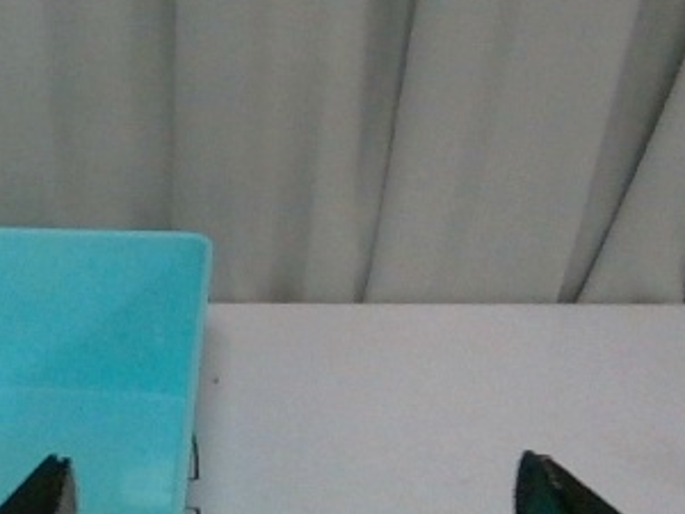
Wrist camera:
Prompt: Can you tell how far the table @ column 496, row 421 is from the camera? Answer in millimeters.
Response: Roughly 527 mm from the viewpoint.

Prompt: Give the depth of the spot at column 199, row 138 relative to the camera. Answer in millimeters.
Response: Looks like 530 mm.

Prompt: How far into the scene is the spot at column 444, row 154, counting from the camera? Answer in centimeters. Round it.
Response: I'd say 56 cm.

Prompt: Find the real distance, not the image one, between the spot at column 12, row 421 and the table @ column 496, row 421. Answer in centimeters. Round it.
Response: I'd say 27 cm.

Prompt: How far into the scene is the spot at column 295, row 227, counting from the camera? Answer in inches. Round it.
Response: Its depth is about 23 in.

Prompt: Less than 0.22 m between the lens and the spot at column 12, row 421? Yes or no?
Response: No

